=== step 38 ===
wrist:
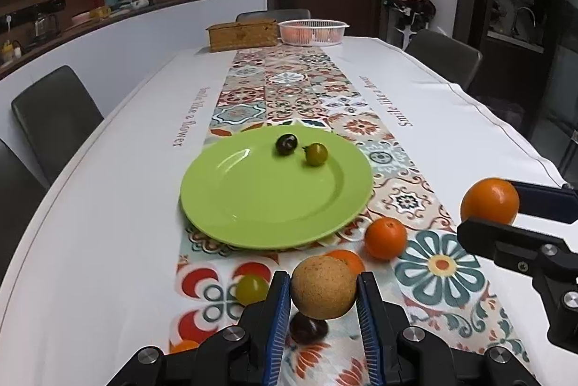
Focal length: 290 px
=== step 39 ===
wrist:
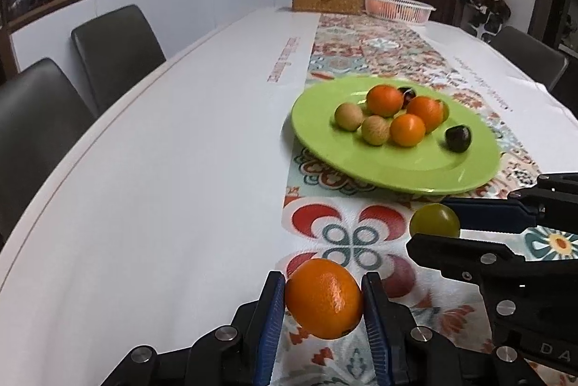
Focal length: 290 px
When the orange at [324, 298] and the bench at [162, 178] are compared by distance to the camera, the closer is the orange.
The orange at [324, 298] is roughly 0.029 m across.
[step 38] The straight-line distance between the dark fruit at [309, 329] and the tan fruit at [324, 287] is 0.102 m.
